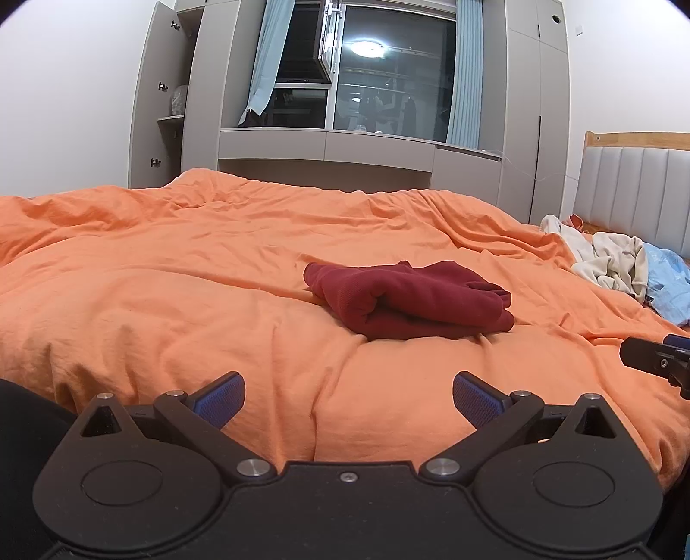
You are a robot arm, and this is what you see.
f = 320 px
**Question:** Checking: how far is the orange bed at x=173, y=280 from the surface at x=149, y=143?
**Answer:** 81.5 inches

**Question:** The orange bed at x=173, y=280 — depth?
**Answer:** 10.3 inches

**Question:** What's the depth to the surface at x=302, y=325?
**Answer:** 10.2 inches

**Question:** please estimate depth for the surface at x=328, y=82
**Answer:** 84.4 inches

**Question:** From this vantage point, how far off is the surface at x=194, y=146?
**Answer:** 67.7 inches

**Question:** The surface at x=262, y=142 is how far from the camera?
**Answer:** 68.5 inches

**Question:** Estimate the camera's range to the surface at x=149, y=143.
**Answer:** 65.2 inches

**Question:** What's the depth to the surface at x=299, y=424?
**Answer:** 6.6 inches

